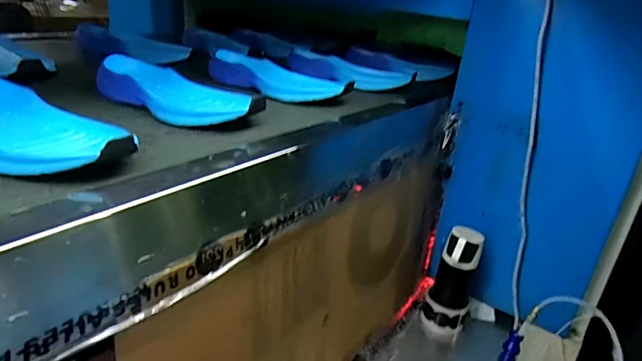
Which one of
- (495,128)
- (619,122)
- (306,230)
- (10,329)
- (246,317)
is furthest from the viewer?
(495,128)

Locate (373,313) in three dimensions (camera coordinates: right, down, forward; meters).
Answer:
(0.093, 0.234, 0.789)

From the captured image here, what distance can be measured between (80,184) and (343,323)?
459 millimetres

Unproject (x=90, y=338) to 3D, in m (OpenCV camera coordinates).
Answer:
(-0.174, 0.119, 0.339)

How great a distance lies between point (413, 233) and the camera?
34.34 inches

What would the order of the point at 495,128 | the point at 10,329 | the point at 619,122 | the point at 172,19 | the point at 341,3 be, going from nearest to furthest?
the point at 10,329 → the point at 619,122 → the point at 495,128 → the point at 341,3 → the point at 172,19

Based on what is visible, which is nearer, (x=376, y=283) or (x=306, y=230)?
(x=306, y=230)

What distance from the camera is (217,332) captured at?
464mm

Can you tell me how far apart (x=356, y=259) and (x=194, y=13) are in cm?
87.0

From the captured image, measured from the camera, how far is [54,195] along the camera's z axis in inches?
13.39

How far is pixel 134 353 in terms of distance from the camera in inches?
15.11

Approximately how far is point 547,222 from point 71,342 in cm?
74.0

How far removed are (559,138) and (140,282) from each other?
670 millimetres

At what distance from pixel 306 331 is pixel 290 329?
0.047 m

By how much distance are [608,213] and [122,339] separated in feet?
2.396

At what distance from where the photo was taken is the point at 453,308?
2.750ft

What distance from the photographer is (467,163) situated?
849 millimetres

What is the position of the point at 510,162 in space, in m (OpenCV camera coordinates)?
(0.338, -0.032, 0.800)

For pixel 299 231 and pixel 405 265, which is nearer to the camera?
pixel 299 231

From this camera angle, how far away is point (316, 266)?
593 mm

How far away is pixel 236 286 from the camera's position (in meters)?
0.465

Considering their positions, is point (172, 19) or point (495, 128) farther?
point (172, 19)

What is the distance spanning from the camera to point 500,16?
29.12 inches
